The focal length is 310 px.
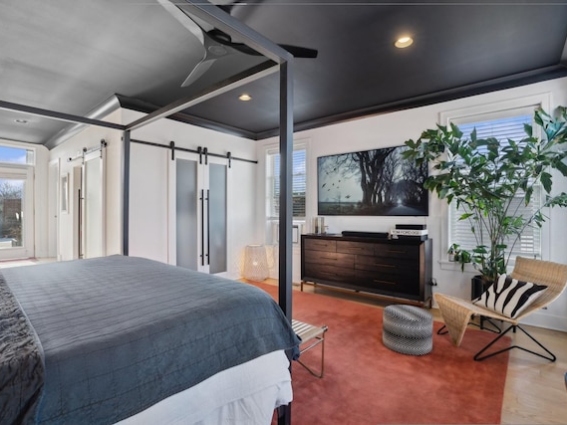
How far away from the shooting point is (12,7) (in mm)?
2114

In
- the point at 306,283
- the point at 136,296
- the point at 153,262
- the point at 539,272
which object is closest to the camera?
the point at 136,296

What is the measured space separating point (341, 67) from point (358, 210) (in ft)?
6.84

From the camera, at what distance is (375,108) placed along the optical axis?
433cm

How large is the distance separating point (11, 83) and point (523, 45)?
5.26 meters

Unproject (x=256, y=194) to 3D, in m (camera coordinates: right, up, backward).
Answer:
(-0.52, 0.34, -5.77)

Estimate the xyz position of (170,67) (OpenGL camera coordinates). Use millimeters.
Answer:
(-1118, 1440, -2993)

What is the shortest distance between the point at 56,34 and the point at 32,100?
2086 mm

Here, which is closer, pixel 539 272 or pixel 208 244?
pixel 539 272

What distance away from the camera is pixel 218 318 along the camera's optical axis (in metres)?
1.34

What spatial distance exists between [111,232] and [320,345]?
3020 millimetres

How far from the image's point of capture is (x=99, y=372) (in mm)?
945

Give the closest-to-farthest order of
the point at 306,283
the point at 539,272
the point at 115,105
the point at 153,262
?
the point at 153,262, the point at 539,272, the point at 115,105, the point at 306,283

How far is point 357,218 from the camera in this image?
4.54m

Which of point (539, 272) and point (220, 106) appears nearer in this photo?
point (539, 272)

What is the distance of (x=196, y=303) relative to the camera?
138cm

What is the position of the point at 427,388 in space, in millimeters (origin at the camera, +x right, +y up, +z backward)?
(978, -1198, -2116)

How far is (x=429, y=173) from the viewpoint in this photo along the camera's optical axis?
12.9 feet

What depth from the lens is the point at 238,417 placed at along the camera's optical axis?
1.33 metres

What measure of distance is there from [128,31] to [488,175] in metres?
3.56

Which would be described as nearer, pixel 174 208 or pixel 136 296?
pixel 136 296

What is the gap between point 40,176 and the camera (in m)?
6.75

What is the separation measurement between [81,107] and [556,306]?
20.1 feet
